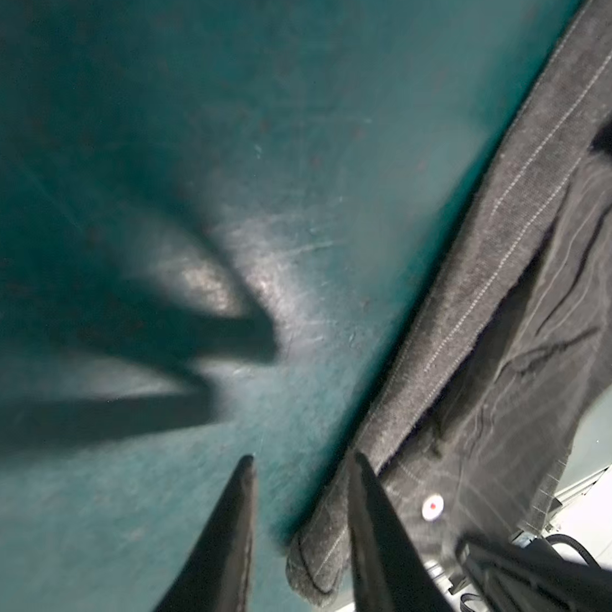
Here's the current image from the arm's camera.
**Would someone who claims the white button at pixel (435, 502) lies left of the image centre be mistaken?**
Yes.

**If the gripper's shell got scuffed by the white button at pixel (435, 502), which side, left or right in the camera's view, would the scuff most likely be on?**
Right.

